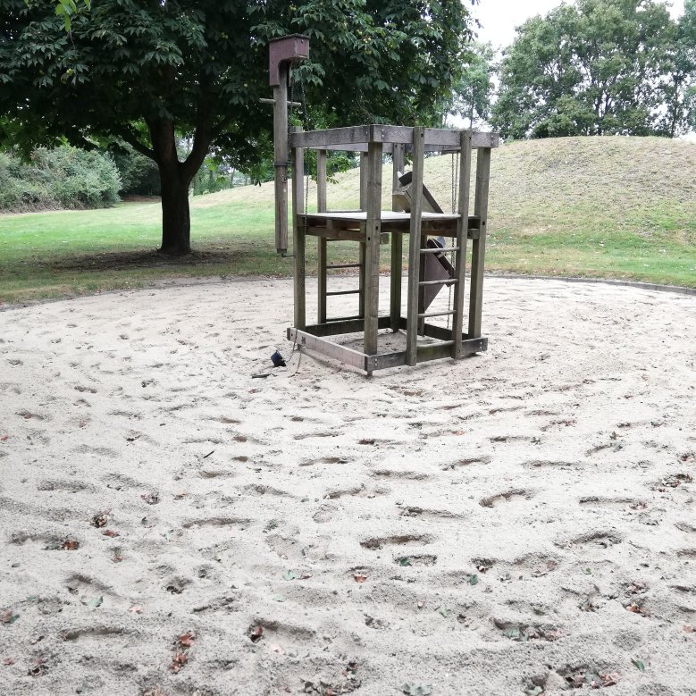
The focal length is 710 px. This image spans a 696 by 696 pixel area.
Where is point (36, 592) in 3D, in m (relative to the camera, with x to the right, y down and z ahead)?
(-1.15, 0.90, 2.61)

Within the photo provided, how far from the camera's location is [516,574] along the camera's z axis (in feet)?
9.00

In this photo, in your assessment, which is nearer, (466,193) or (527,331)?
(466,193)

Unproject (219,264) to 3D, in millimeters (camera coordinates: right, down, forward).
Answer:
(-2237, -1460, 12359)

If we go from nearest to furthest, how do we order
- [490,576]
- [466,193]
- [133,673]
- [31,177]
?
[133,673] → [490,576] → [466,193] → [31,177]

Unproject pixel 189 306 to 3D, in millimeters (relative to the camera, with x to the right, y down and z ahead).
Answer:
(-1770, -460, 7957)

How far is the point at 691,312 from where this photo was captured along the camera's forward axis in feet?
25.2

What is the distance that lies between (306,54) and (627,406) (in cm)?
352

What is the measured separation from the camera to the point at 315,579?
106 inches

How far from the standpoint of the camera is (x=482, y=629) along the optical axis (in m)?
2.41

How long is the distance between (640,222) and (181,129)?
11483mm

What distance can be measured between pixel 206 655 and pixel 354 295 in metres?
6.78

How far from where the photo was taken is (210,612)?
2.50 meters

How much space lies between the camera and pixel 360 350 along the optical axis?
242 inches

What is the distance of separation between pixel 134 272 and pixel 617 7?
39949 millimetres

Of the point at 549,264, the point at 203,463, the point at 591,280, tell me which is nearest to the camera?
the point at 203,463

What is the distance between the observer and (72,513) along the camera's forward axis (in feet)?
10.6

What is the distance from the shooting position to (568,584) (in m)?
2.66

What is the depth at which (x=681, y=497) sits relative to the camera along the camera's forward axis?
3367mm

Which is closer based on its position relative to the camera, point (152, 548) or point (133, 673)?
point (133, 673)

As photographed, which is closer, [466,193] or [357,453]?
[357,453]

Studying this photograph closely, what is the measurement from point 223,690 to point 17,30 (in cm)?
1070

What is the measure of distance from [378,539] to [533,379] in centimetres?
267
